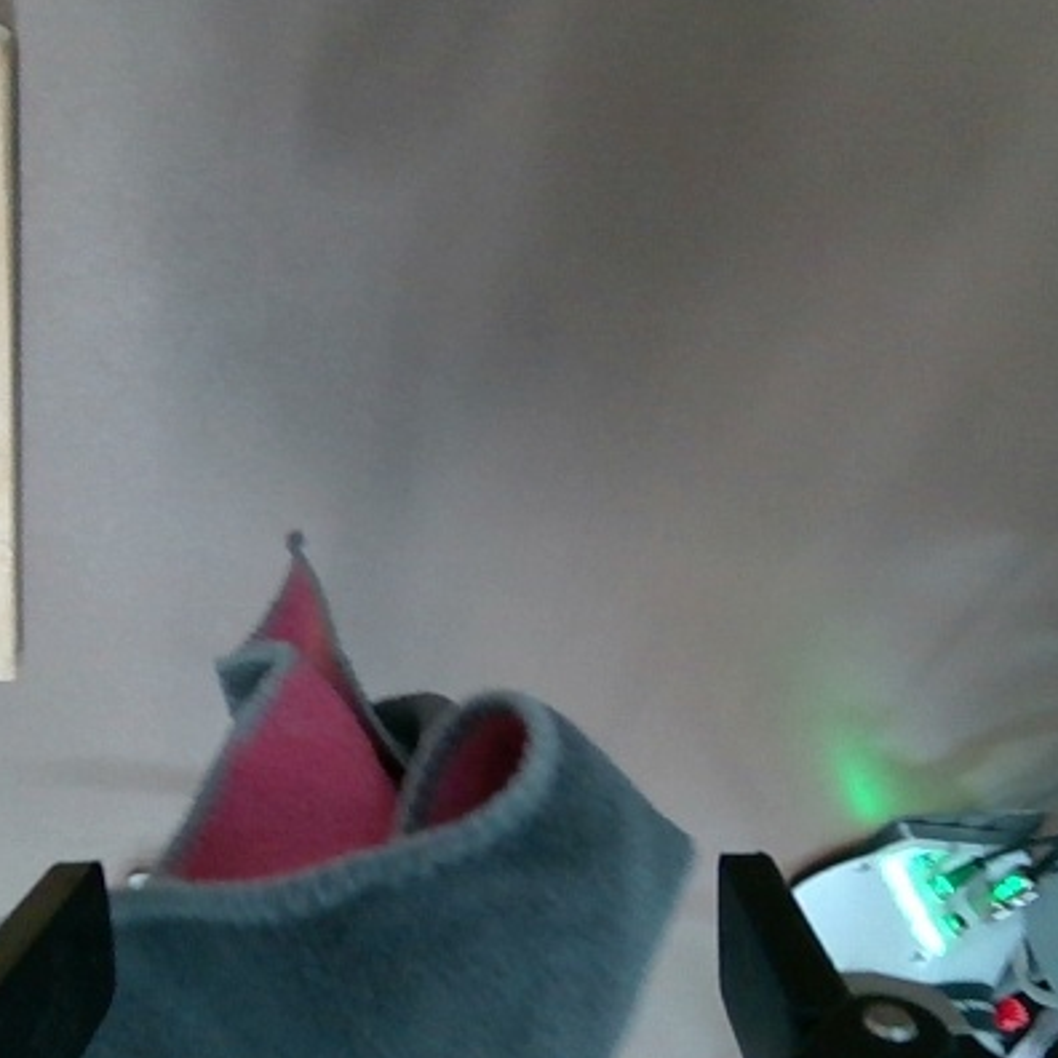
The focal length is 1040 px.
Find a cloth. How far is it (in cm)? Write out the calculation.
Pixel: (402, 917)
Endpoints: (177, 836), (628, 1011)
Apparent span = sqrt((628 - 177)^2 + (1011 - 836)^2) = 484 px
Actual span ≈ 8.3 cm
Distance = focal length * actual span / apparent span = 1040 * 8.3 / 484 = 17.8 cm
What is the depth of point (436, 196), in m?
0.384
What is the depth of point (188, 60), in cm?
33.6
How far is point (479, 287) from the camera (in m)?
0.415
